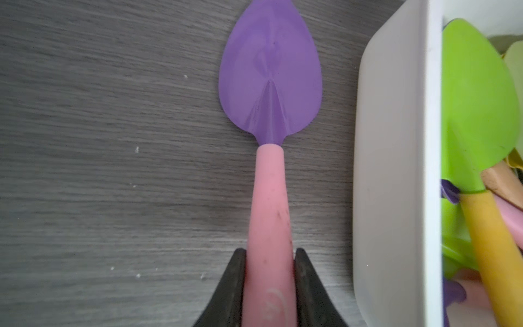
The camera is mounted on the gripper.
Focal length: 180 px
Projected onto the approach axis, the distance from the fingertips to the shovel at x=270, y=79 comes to 6 centimeters.
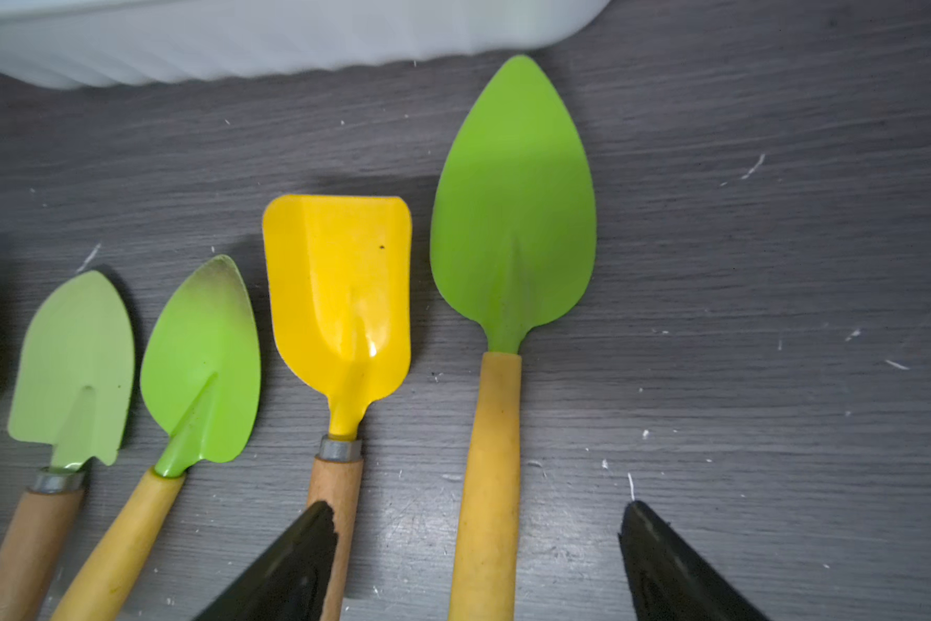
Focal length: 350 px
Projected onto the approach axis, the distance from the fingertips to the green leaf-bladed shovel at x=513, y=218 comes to 9 centimeters.
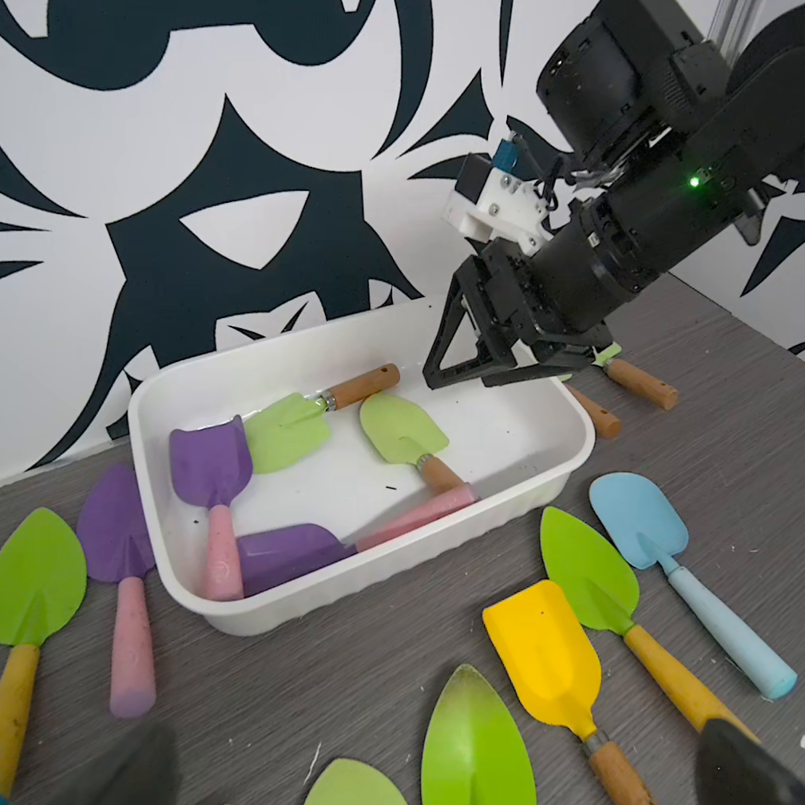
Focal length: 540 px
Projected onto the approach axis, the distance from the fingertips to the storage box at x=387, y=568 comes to 25 centimeters.
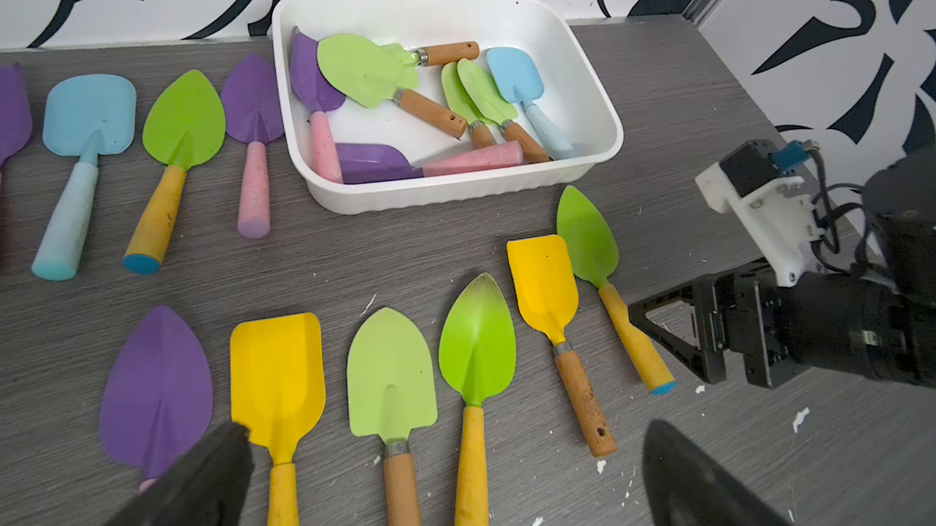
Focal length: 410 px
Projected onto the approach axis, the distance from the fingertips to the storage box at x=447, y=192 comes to 30 centimeters.
